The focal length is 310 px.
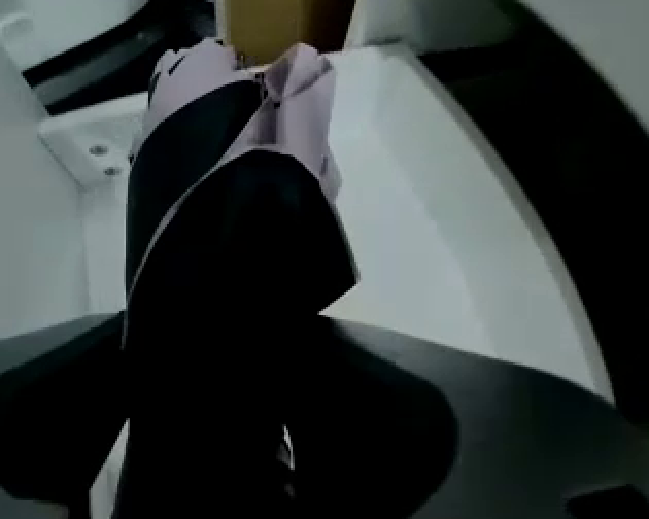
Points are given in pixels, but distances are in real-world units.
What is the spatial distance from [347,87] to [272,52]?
0.174 m

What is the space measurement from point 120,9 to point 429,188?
0.591m

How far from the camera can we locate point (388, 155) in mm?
294

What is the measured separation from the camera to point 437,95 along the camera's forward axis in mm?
233

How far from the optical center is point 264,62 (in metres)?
0.363

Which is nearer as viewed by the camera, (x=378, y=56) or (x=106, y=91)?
(x=378, y=56)

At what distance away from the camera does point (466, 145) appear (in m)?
0.231

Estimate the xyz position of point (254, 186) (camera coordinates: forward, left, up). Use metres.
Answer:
(0.090, 0.020, 0.021)

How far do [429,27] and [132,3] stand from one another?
1.733ft

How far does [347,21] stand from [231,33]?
149 millimetres

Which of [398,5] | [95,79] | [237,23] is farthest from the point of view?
[95,79]

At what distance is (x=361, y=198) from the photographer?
11.02 inches

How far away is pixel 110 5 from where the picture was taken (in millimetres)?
329

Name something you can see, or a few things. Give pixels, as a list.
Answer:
- folded black-and-lilac fabric umbrella (229, 213)

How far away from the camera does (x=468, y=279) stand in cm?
26.9

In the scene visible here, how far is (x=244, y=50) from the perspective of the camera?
332mm

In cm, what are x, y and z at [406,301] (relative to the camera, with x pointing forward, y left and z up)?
(26.5, -6.4, -3.3)

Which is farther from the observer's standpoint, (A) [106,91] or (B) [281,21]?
(A) [106,91]
